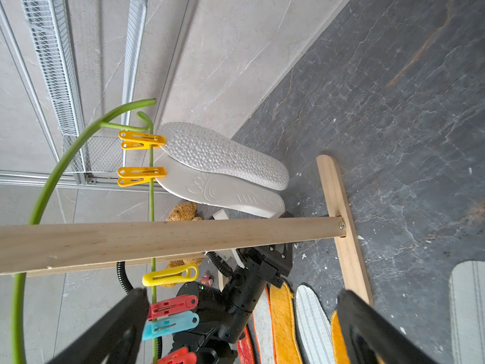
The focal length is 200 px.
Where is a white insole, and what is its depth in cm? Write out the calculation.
Pixel: (196, 146)
Opposite edges: (157, 133), (288, 179)
Size in the image = √((288 − 157)² + (179 − 133)²) = 139 px
Actual size ≈ 23.3 cm
Distance = focal length × actual size ÷ size in the image = 200 × 23.3 ÷ 139 = 33.5 cm
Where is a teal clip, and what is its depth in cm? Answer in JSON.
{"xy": [182, 321], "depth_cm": 21.2}
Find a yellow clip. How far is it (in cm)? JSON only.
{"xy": [137, 140], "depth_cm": 27.0}
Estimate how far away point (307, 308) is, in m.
0.355
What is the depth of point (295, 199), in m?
0.398
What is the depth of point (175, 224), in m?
0.175
